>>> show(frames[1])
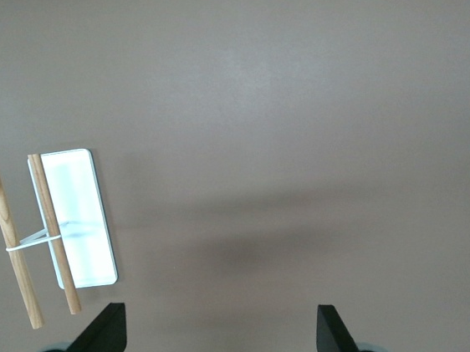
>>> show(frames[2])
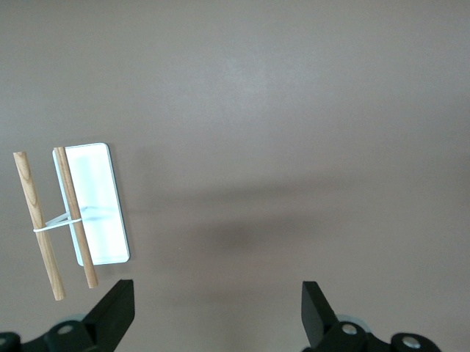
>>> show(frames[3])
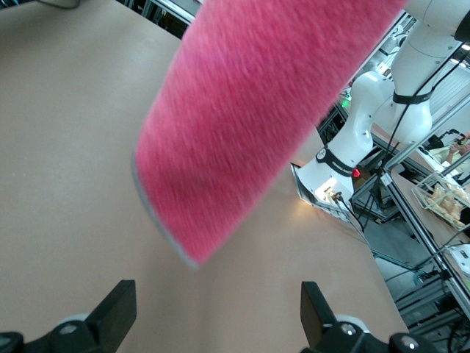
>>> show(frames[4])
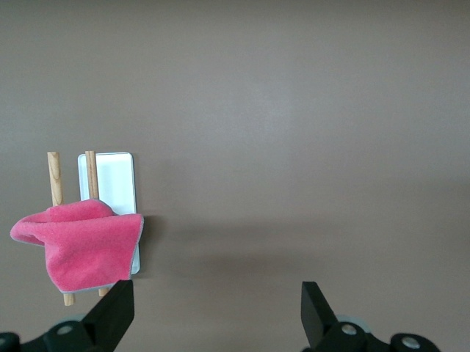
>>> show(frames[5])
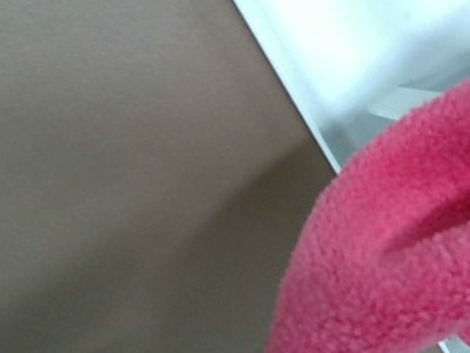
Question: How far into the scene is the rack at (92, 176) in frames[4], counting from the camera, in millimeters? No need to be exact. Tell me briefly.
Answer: Around 457 mm.

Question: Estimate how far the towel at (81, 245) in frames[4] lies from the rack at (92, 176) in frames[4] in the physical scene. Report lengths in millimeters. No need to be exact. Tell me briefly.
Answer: 110 mm

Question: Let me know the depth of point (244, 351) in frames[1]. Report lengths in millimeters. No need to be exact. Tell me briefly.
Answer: Roughly 576 mm.

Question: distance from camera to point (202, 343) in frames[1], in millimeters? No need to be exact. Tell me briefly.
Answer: 579 mm, roughly.

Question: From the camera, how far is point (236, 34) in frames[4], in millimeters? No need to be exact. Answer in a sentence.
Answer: It's about 530 mm away.

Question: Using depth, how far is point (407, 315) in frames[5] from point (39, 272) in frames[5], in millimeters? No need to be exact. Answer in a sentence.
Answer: It comes to 156 mm.

